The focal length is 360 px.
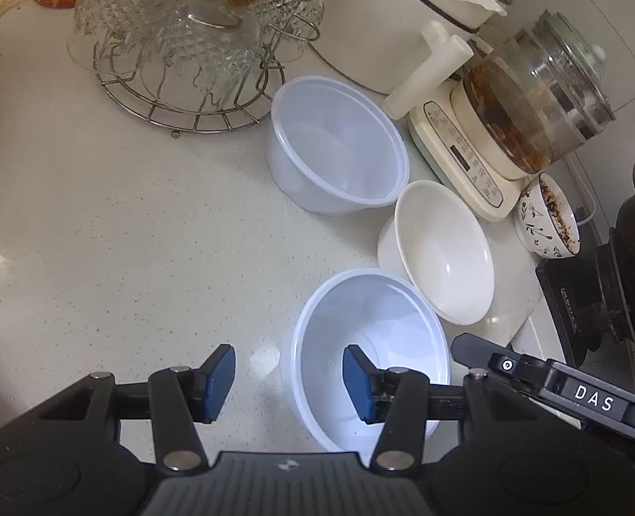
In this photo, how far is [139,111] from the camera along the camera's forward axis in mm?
228

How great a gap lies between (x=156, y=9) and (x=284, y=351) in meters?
0.228

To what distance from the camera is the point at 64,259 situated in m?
0.174

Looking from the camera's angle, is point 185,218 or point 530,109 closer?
point 185,218

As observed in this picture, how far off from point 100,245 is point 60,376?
0.267 ft

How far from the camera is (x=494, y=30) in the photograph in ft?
2.465

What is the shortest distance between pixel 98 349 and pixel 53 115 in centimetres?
16.9

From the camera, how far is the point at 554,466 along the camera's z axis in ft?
0.163

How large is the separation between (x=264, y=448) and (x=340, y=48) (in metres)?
0.369

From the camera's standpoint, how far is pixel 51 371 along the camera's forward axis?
0.151m

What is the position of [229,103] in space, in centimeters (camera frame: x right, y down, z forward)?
(-6.8, -12.5, 26.7)

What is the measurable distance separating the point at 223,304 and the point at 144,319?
0.049 meters

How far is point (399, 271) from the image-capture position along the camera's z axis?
247mm

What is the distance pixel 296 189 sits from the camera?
0.821ft

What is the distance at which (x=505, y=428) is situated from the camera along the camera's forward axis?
65 mm

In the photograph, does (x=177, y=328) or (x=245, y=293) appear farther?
(x=245, y=293)

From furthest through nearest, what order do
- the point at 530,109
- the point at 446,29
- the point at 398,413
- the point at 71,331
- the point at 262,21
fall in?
the point at 530,109 > the point at 446,29 > the point at 262,21 > the point at 71,331 > the point at 398,413

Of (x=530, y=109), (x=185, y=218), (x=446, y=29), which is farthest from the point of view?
(x=530, y=109)

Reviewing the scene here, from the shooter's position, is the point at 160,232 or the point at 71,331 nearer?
the point at 71,331

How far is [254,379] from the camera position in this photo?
0.210 m

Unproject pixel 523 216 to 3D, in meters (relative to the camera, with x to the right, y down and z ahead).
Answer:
(0.274, -0.056, 0.425)

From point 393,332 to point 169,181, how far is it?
17.9cm

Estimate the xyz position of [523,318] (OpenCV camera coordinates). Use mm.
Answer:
(256, 72, 393)
